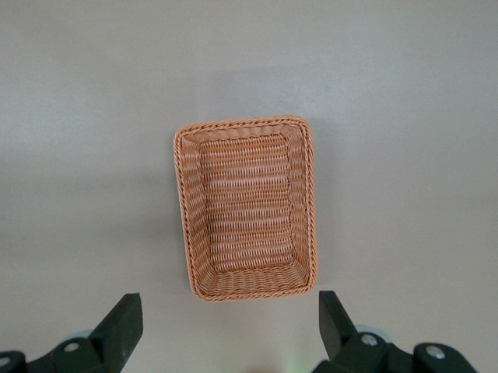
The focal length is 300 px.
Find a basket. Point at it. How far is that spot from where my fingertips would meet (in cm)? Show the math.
Where the fingertips would meet: pixel (231, 297), depth ≈ 16.4 cm
Basket: pixel (244, 171), depth ≈ 59.7 cm
Forward = object depth − fingertip depth = 59.7 − 16.4 = 43.3 cm
Right of the fingertips ≈ -0.2 cm
Down from the fingertips ≈ -9.2 cm
Straight-line distance = √(forward² + right² + down²) = √(43.3² + (-0.2)² + (-9.2)²) = 44.3 cm
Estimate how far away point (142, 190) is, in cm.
60.6
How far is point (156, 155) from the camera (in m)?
0.593
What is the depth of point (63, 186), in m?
0.608
